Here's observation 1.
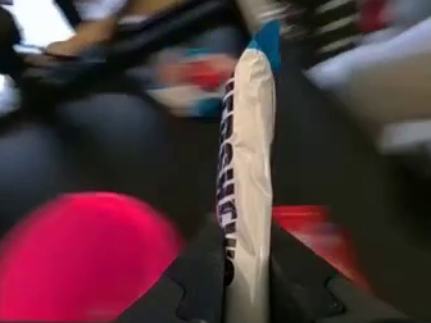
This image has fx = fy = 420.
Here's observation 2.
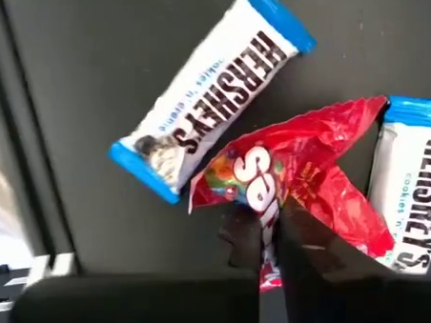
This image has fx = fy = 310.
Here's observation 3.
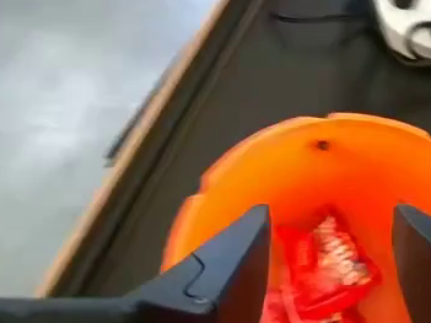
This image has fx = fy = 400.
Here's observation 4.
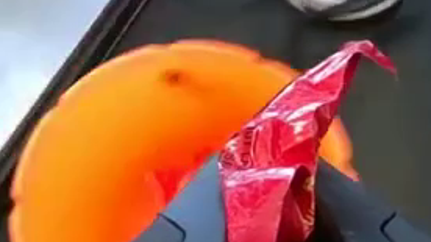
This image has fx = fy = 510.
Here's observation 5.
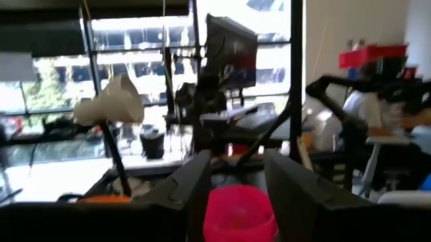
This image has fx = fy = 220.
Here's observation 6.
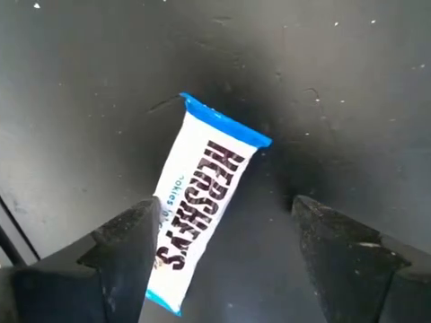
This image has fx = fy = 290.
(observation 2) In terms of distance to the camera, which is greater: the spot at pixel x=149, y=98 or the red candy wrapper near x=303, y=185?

The spot at pixel x=149, y=98 sits farther back.

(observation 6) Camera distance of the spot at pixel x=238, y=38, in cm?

Somewhere near 10.1 centimetres.

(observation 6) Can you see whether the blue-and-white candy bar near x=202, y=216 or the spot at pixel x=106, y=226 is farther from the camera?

The blue-and-white candy bar near x=202, y=216 is the more distant one.

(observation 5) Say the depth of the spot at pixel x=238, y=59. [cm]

Close to 125.6 centimetres.

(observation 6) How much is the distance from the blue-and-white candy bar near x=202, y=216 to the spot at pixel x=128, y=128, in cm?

I'd say 4.4 centimetres.

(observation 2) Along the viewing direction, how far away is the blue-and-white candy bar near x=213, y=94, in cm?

Around 10.8 centimetres.

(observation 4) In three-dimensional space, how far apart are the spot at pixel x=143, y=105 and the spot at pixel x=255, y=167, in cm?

The distance is about 25.4 centimetres.

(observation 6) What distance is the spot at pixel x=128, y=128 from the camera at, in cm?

Somewhere near 11.1 centimetres.

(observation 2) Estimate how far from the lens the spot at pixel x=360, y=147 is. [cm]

The spot at pixel x=360, y=147 sits about 12.0 centimetres away.

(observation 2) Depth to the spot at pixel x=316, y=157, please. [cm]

10.1 centimetres.

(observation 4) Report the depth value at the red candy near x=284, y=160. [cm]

The camera is 8.3 centimetres from the red candy near x=284, y=160.

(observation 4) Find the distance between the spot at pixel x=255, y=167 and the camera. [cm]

8.2 centimetres from the camera.

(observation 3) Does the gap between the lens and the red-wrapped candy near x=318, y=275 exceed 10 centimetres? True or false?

true

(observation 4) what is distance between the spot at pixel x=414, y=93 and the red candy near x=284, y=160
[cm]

approx 37.8 centimetres

